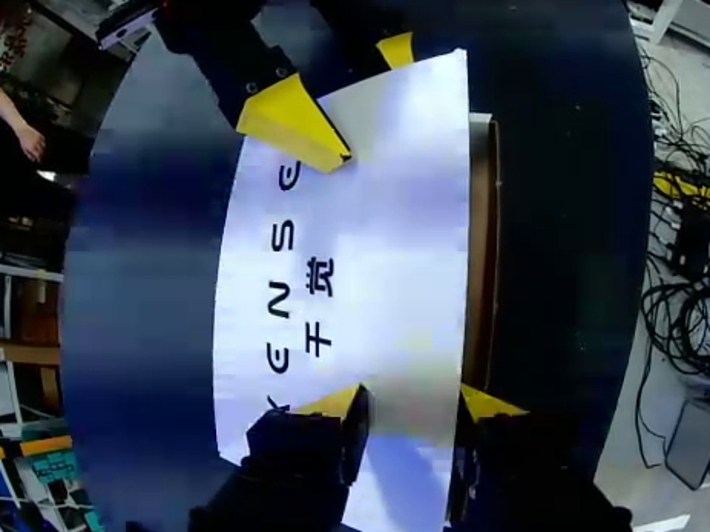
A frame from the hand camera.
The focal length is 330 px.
Looking through the camera, the spot at pixel (394,181) is about 10.6 centimetres away.
Between the spot at pixel (335,364) and the spot at pixel (151,422), the lens is nearest to the spot at pixel (335,364).
The spot at pixel (151,422) and the spot at pixel (342,308) are 27.3 centimetres apart.
In the real scene, the spot at pixel (394,181) and the spot at pixel (565,31) are separated by 20.0 centimetres, point to point.
Checking the spot at pixel (410,267) against the spot at pixel (238,252), the farther from the camera turns out to be the spot at pixel (238,252).
Measured from the camera, the spot at pixel (565,31) is 15.1 centimetres away.
Measured point to point, the spot at pixel (410,267) and the spot at pixel (238,252) are 9.9 centimetres apart.
